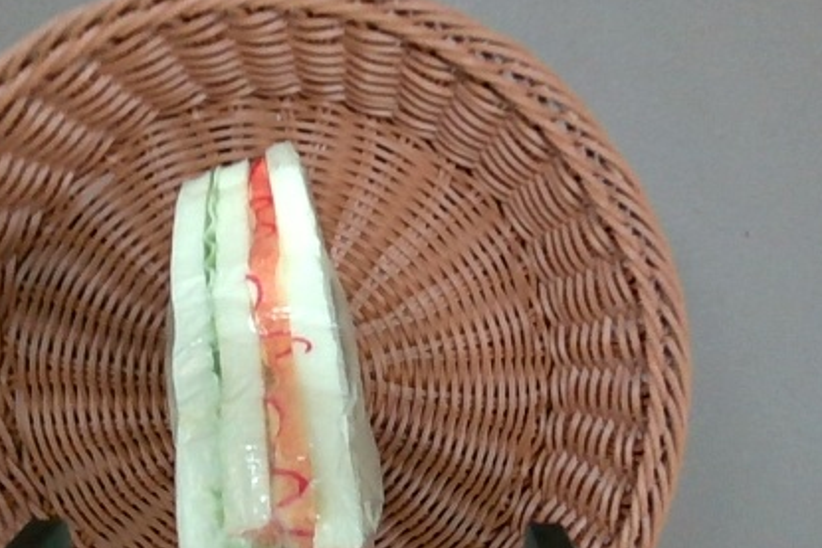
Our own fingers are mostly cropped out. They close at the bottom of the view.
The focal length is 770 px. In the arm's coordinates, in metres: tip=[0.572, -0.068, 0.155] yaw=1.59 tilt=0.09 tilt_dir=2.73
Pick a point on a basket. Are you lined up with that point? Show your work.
Basket: pixel (494, 234)
Where the gripper would land: (307, 475)
Gap right in the image ≈ 0.072 m
Gap up in the image ≈ 0.062 m
Image right, in the arm's axes = (cos(yaw), sin(yaw)) = (cos(1.59), sin(1.59)) = (-0.019, 1.000)
Image up, in the arm's axes = (-sin(yaw), cos(yaw)) = (-1.000, -0.019)
Move = gap right × image right + gap up × image up = 0.072 × (-0.019, 1.000) + 0.062 × (-1.000, -0.019) = (-0.063, 0.071) m
New position = tip + move = (0.572, -0.068) + (-0.063, 0.071) = (0.509, 0.003) m
Length of the move = √((-0.063)² + 0.071²) = 0.095 m
Lined up (within 0.02 m)? 0.095 ≥ 0.02, so no
